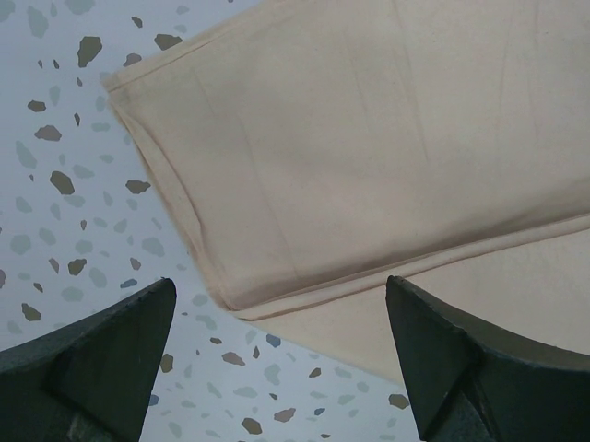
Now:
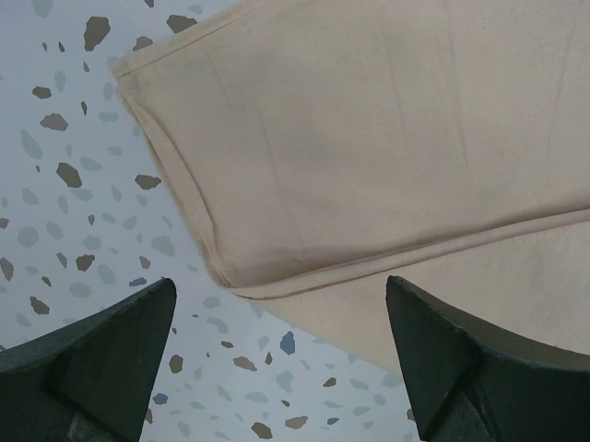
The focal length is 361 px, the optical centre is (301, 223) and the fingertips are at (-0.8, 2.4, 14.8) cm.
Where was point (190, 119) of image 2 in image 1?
[176, 127]
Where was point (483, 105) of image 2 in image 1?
[438, 108]
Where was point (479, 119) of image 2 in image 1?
[435, 120]
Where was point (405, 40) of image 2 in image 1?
[367, 53]
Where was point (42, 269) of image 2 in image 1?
[35, 275]
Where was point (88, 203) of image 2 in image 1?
[81, 208]
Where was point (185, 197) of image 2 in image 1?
[174, 200]
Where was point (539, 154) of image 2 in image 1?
[489, 150]
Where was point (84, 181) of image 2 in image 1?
[76, 188]
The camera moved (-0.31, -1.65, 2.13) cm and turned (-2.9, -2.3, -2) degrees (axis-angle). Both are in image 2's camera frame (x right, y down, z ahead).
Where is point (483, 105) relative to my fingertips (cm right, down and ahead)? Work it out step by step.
In image 1: (438, 108)
Lens distortion: small
Without the rotation = (438, 108) rotated by (2.9, 2.3, 2) degrees = (462, 91)
Disparity in x = 462 - 483 = -21 px
Pixels from centre = 462 - 301 = 161 px
Depth = (focal length * move right - pixels from centre * move ahead) / disparity = (361 * (-0.31) - 161 * 2.13) / (-21) = (-111.91 - 342.93) / (-21) = -454.84 / (-21) = 21.7 cm
Right of the camera ~ 11.1 cm
Down from the camera ~ -7.2 cm
Offset = (right, down, depth) - fingertips = (11.1, -7.2, 21.7) - (-0.8, 2.4, 14.8) = (11.9, -9.6, 6.9) cm
Between the fingers? no
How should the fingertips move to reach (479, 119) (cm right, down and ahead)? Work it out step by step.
In image 1: (435, 120)
Lens distortion: small
Without the rotation = (435, 120) rotated by (2.9, 2.3, 2) degrees = (458, 103)
Disparity in x = 458 - 479 = -21 px
Pixels from centre = 458 - 301 = 157 px
Depth = (focal length * move right - pixels from centre * move ahead) / disparity = (361 * (-0.31) - 157 * 2.13) / (-21) = (-111.91 - 334.41) / (-21) = -446.32 / (-21) = 21.3 cm
Right of the camera ~ 10.7 cm
Down from the camera ~ -6.2 cm
Offset = (right, down, depth) - fingertips = (10.7, -6.2, 21.3) - (-0.8, 2.4, 14.8) = (11.5, -8.6, 6.5) cm
Between the fingers? no
